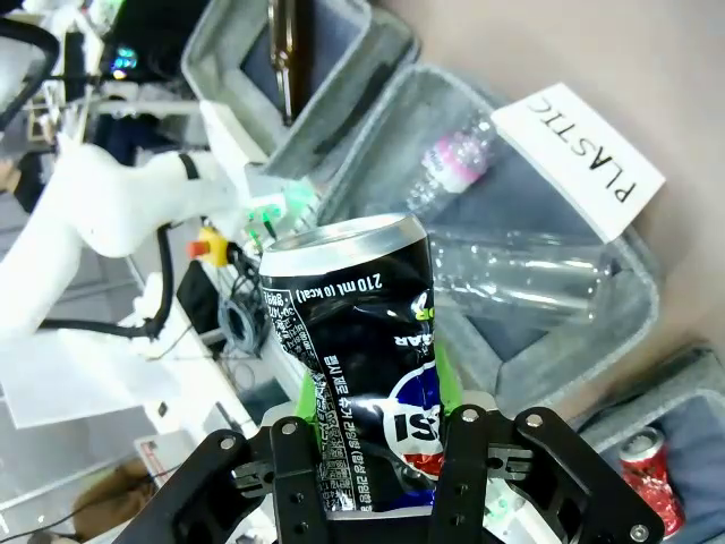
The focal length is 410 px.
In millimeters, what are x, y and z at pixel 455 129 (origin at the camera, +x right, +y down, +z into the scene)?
(86, -137, 356)

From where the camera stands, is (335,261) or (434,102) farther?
(434,102)

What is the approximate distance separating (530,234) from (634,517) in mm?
305

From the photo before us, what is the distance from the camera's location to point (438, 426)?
112mm

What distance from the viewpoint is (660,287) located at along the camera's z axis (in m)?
0.293

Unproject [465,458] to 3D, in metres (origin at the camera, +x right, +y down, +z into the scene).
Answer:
(0.024, 0.043, 0.090)

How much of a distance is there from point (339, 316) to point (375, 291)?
12 mm

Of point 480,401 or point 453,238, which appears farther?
point 453,238

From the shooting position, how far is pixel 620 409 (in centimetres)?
31.1

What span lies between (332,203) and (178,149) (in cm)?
32.4

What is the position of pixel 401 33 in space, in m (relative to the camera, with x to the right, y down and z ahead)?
(0.038, -0.240, 0.353)

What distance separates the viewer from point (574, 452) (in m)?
0.089

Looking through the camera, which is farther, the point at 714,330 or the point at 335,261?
the point at 714,330

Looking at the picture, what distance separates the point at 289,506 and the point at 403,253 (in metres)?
0.066

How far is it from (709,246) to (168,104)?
0.678 metres

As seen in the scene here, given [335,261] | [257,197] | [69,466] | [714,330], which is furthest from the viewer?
[69,466]

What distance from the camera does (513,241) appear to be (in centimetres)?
35.2

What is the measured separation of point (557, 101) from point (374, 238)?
28.1 centimetres

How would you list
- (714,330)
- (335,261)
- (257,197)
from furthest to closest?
(257,197) > (714,330) > (335,261)

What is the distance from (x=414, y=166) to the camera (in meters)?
0.390

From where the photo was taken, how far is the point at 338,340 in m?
0.110

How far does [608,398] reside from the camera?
33.6 cm

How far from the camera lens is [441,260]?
387 mm
